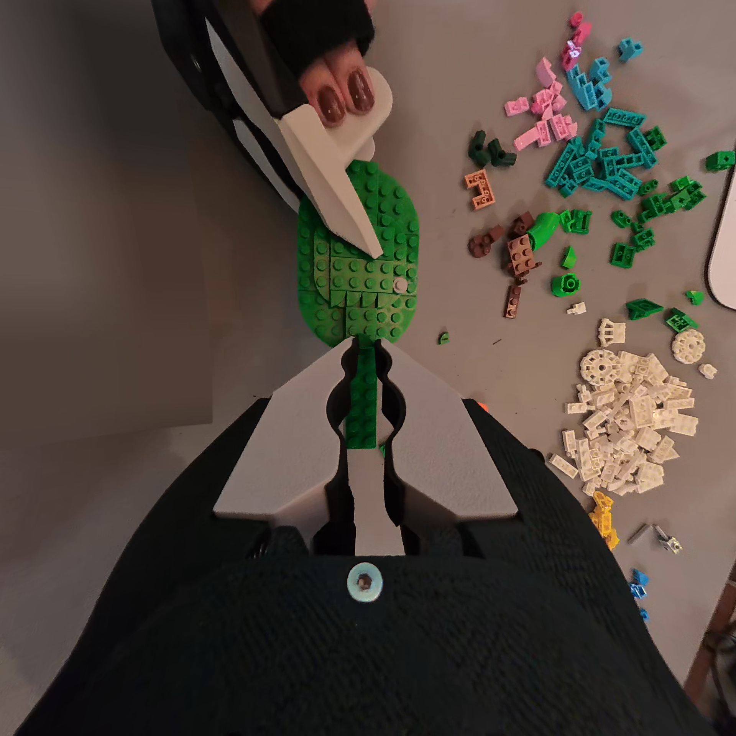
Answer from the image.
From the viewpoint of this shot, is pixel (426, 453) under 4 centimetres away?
No
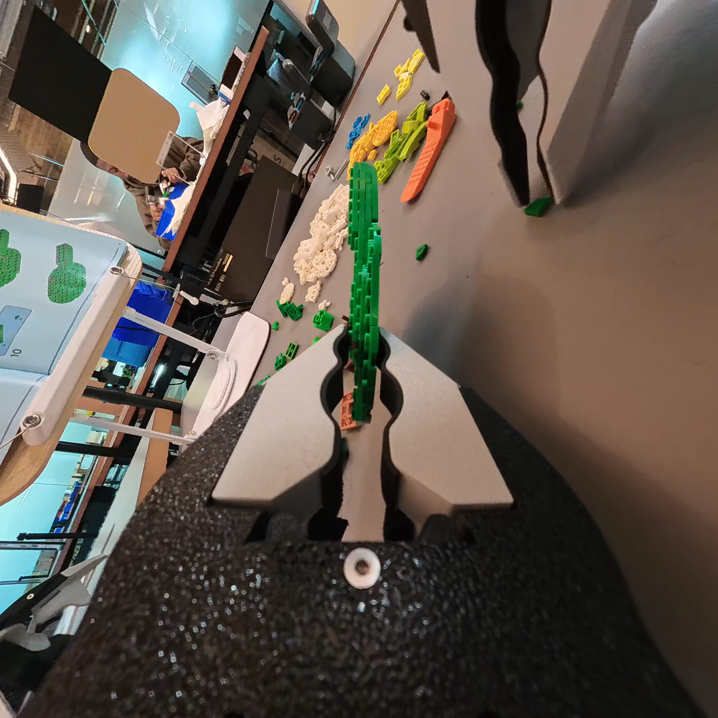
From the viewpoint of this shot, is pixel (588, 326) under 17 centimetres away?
Yes
